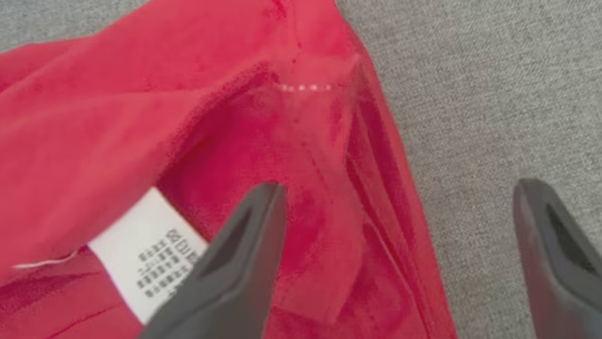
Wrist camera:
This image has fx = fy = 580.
Question: Where along the depth axis is the spot at (x=416, y=209), counting from the camera, in m? Just the number.
Answer: 0.147

Question: What depth would a depth sensor at the camera report for the spot at (x=142, y=105), in m? Just the number.
Answer: 0.155

Question: The spot at (x=15, y=9): less than 0.5 m from camera? (yes/no)
Answer: Yes.

Question: Depth reading at the spot at (x=474, y=181), in m? Just the number.
Answer: 0.150

Question: Find the depth of the spot at (x=573, y=39). (in m) Just the number.
Answer: 0.155

Question: What is the Euclidean distance between the spot at (x=101, y=204) and the spot at (x=15, y=9), in m? Just the number.
Answer: 0.100

Question: If I'm looking through this camera, how far away is the spot at (x=101, y=204), in m? Just the number.
Answer: 0.150

